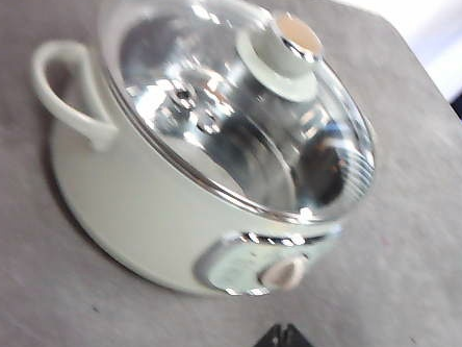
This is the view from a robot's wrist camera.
Of the pot handle seen at (68, 52) and the lid seen at (246, 141), how many sit further left in the photo than the lid seen at (246, 141): none or one?
Options: none | one
one
After a quarter turn to the left, which edge would the pot handle seen at (68, 52) be closer to, the bottom or top?
Options: bottom | top
bottom
